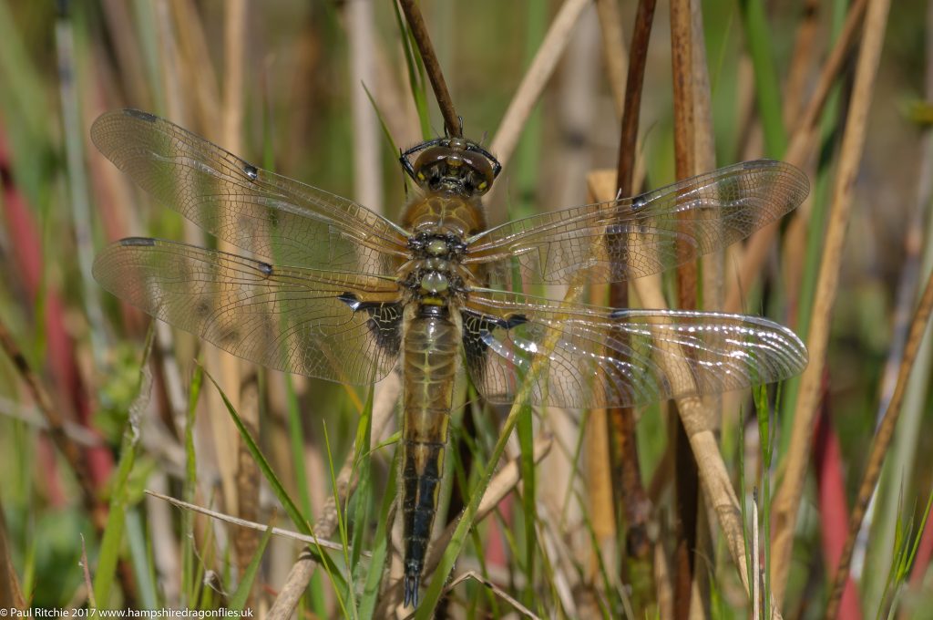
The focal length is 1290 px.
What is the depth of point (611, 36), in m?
0.14
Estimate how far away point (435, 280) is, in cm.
13.3
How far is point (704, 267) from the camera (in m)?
0.13
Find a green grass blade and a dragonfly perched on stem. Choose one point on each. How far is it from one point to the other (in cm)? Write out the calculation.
Green grass blade: at (121, 486), depth ≈ 12.1 cm
Dragonfly perched on stem: at (443, 284), depth ≈ 13.3 cm
Gap in the image plane ≈ 3.6 cm
Depth gap = 13.3 - 12.1 = 1.2 cm
Total distance = √(gap in the image plane² + depth gap²) = √(3.6² + 1.2²) = 3.8 cm
